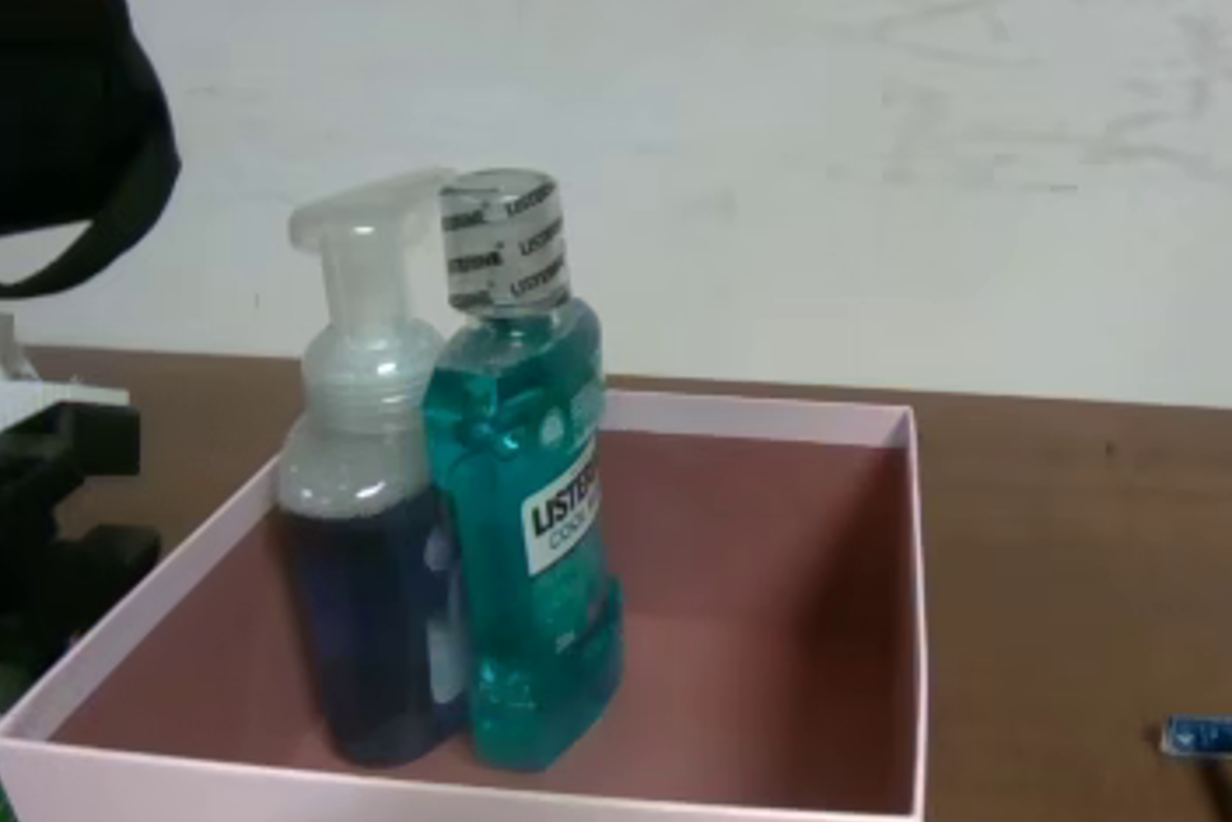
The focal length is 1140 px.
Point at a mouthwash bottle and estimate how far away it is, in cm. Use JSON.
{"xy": [516, 393], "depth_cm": 30.1}
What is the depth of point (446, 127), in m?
0.588
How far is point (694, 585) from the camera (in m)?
0.422
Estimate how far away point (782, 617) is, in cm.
42.4
